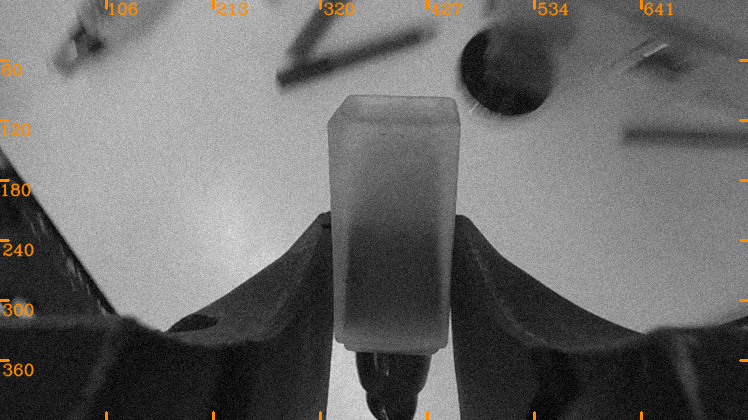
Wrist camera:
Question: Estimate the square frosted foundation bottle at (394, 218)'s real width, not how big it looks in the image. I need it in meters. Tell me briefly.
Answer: 0.031m

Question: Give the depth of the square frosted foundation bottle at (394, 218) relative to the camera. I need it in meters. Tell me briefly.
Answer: Its depth is about 0.122m.

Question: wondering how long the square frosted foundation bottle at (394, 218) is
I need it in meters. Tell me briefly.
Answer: 0.068m.

